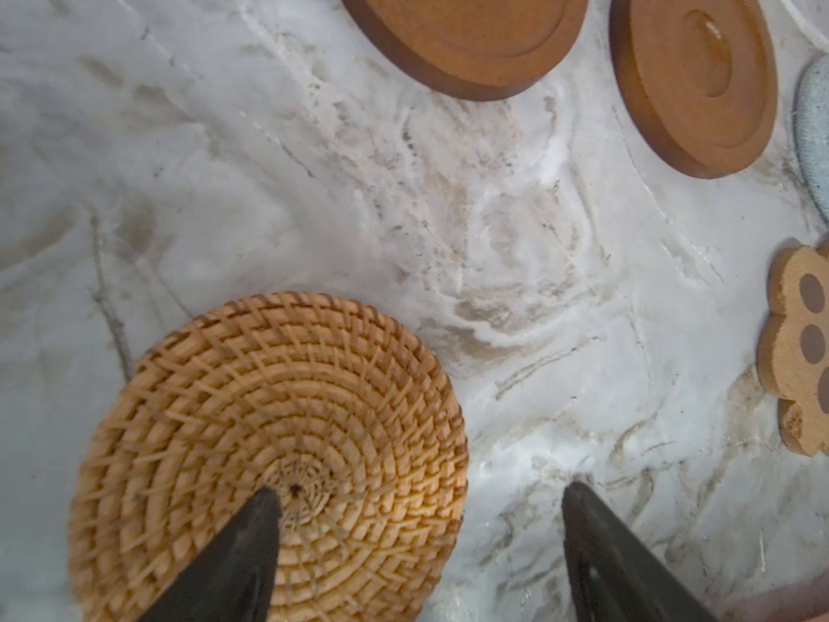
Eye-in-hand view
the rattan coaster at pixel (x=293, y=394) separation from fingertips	1.7 inches
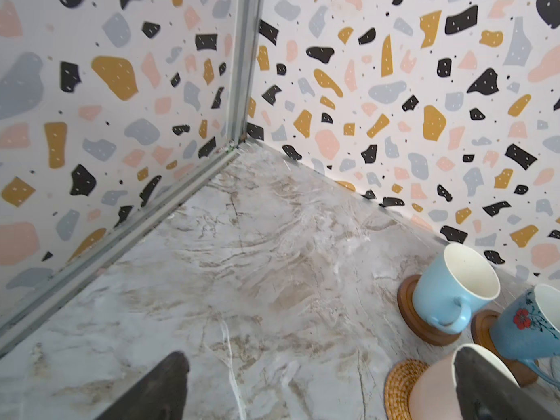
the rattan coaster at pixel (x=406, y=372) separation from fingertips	12.6 inches
